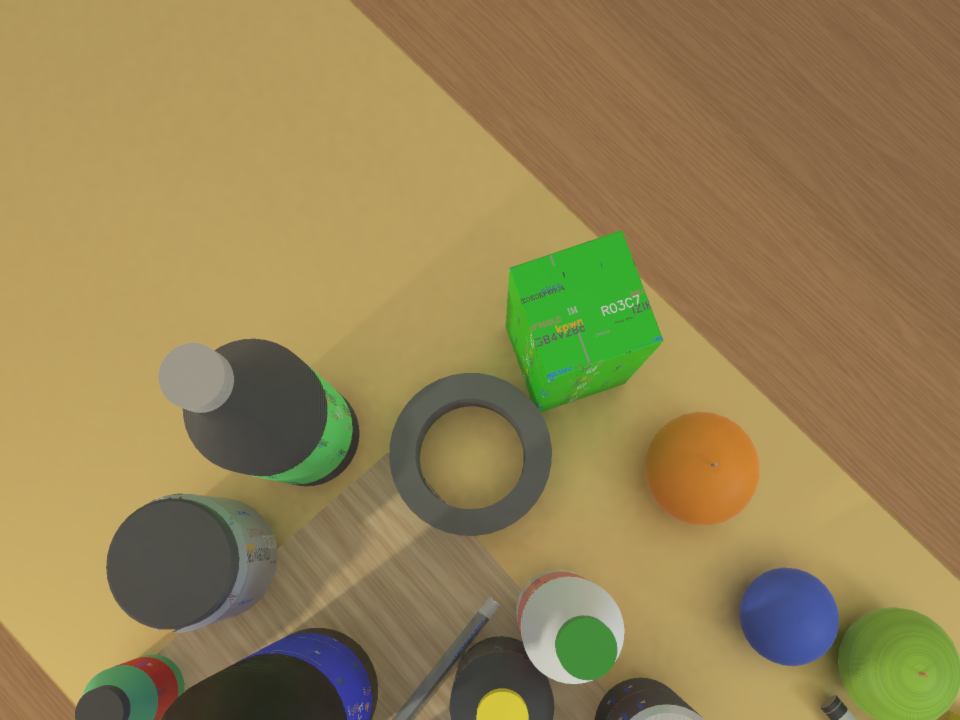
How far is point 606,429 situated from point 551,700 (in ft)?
0.683

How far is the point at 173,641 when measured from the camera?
0.746 m

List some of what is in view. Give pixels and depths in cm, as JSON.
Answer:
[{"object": "bottle", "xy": [261, 411], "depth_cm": 53.9}]

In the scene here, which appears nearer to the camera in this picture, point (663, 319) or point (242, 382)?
point (242, 382)

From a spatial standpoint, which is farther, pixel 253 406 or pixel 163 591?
pixel 163 591

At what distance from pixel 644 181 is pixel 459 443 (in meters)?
0.815

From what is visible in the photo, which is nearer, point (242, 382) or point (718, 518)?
point (242, 382)

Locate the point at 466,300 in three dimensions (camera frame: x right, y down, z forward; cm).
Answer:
(-1.0, -4.5, 78.3)

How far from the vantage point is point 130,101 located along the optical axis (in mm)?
811

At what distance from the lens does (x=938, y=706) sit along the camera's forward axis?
2.203ft

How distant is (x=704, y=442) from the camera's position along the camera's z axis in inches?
27.32

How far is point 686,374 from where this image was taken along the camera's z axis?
0.772m

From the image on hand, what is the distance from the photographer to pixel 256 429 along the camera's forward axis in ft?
1.785

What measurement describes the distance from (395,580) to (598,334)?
0.266 metres

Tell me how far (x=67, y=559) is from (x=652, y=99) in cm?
105.6

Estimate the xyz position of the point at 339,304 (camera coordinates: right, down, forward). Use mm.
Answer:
(-106, -42, 784)

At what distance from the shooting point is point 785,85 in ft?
4.911

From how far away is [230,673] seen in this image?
1.691 feet
